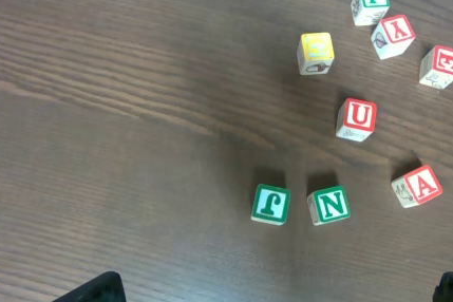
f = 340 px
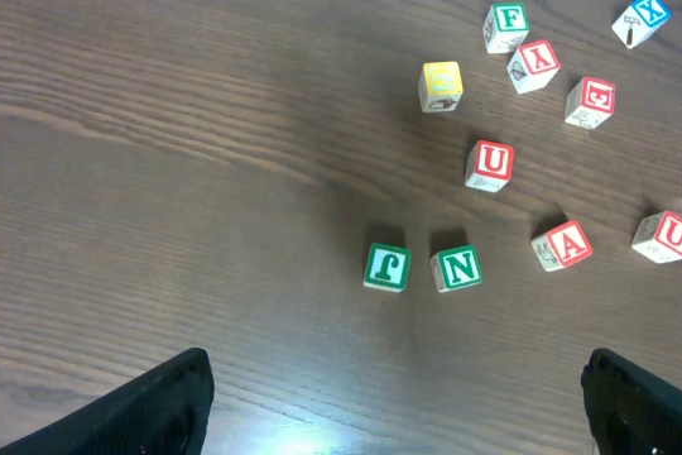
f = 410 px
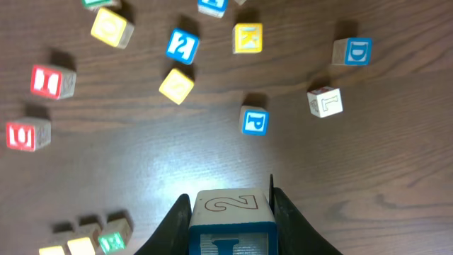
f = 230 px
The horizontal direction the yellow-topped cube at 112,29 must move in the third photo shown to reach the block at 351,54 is right.
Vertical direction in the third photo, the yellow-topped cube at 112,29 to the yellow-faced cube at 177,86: down.
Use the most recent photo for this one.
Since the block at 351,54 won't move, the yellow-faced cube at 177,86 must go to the right in the image to meet it.
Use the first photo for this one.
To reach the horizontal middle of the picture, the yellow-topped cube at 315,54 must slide left.
